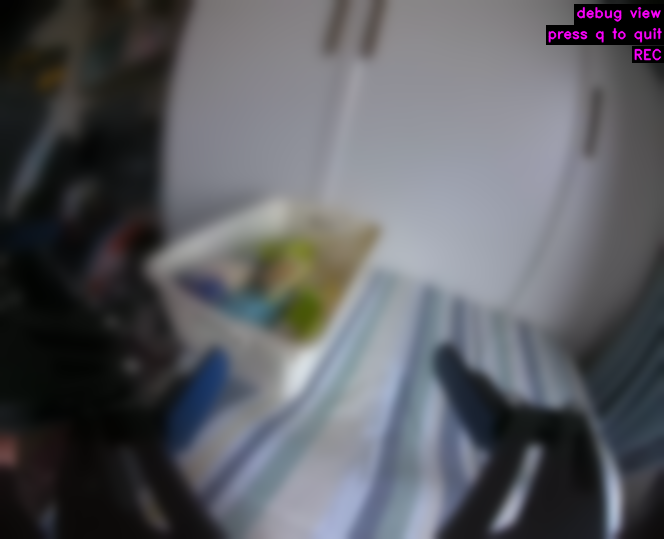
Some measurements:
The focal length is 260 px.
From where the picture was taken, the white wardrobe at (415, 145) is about 363 millimetres away.
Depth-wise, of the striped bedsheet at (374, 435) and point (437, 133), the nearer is the striped bedsheet at (374, 435).
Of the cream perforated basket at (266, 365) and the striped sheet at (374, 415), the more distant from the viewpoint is the striped sheet.
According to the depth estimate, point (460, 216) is 394 millimetres from the camera.
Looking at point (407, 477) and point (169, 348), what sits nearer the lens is point (407, 477).
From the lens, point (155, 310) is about 677 millimetres away.
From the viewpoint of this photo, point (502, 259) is 401 millimetres away.
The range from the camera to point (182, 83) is 394 millimetres.
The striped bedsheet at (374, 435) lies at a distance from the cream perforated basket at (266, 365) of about 122 millimetres.
